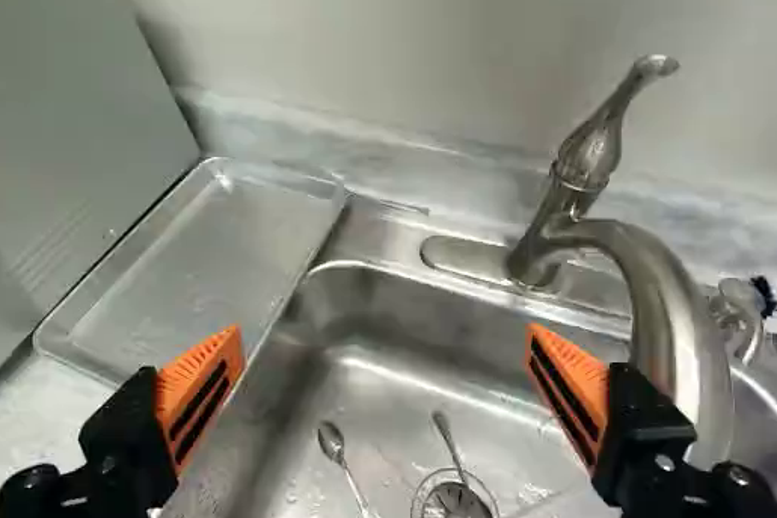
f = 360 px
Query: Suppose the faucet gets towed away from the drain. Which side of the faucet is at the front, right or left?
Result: right
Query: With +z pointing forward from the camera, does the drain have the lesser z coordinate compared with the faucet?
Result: no
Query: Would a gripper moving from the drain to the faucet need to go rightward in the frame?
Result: yes
